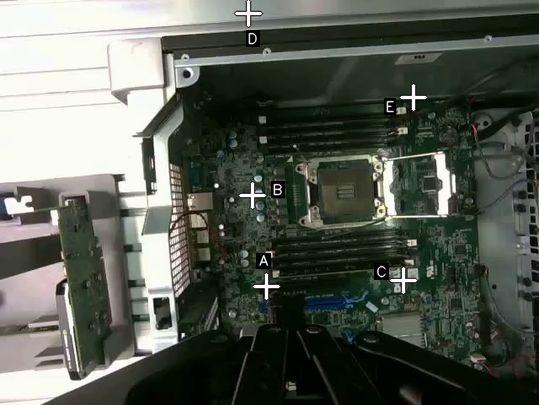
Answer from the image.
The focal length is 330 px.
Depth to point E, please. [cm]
approx. 34.6 cm
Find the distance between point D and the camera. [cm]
approx. 36.1 cm
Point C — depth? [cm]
approx. 35.7 cm
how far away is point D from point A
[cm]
approx. 29.7 cm
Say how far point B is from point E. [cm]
approx. 19.7 cm
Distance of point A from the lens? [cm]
approx. 35.3 cm
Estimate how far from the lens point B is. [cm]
approx. 35.1 cm
